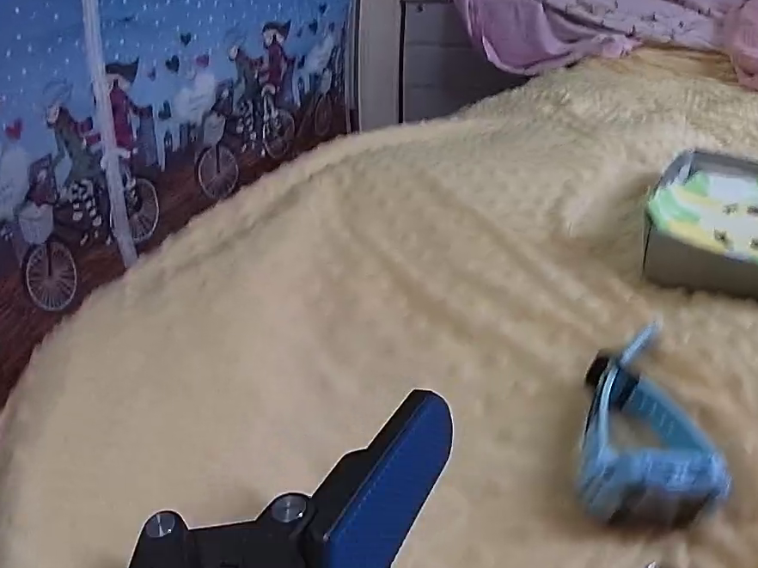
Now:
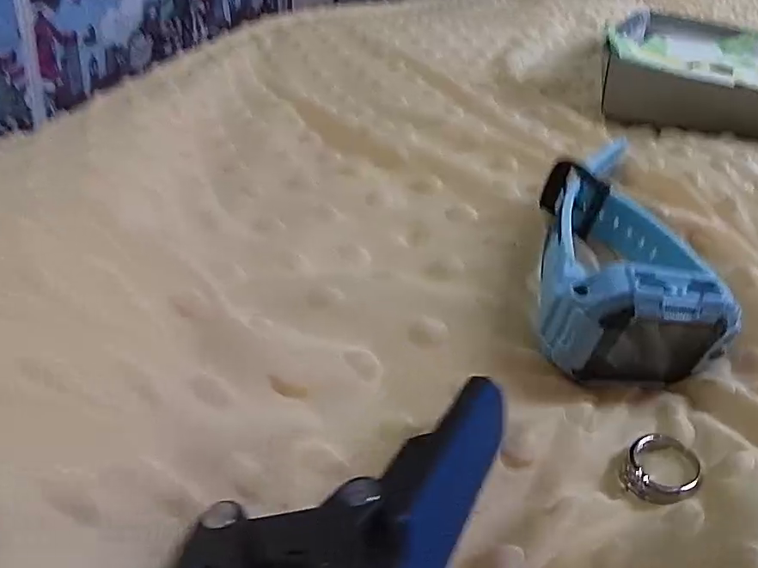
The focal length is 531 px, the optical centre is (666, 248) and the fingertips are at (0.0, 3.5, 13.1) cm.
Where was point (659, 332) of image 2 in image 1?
[666, 500]
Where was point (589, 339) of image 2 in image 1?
[613, 504]
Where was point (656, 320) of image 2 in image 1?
[661, 496]
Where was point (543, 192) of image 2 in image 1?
[588, 373]
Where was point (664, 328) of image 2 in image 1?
[668, 499]
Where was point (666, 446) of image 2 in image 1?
out of view
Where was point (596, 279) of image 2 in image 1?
[620, 464]
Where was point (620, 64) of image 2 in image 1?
[658, 237]
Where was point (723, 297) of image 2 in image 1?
[713, 479]
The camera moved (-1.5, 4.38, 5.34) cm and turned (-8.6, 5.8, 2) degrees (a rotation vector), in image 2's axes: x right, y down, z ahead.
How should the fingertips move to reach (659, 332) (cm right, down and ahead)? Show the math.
Same point in image 1: (666, 500)
Lens distortion: too large to triangulate
Depth by eye: about 14.0 cm
Right of the camera = (x - centre x) * depth / focal length = (659 - 666) * 14.0 / 531 = -0.2 cm
Down from the camera = (y - centre y) * depth / focal length = (332 - 248) * 14.0 / 531 = 2.2 cm
Offset = (right, down, depth) - fingertips = (-0.2, 2.2, 14.0) - (0.0, 3.5, 13.1) = (-0.2, -1.3, 0.9) cm
Between the fingers? maybe
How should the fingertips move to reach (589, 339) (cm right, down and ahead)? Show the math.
Same point in image 1: (613, 504)
Lens distortion: too large to triangulate
Depth by eye: about 13.7 cm
Right of the camera = (x - centre x) * depth / focal length = (589 - 666) * 13.7 / 531 = -2.0 cm
Down from the camera = (y - centre y) * depth / focal length = (339 - 248) * 13.7 / 531 = 2.3 cm
Offset = (right, down, depth) - fingertips = (-2.0, 2.3, 13.7) - (0.0, 3.5, 13.1) = (-2.0, -1.2, 0.6) cm
Between the fingers? maybe
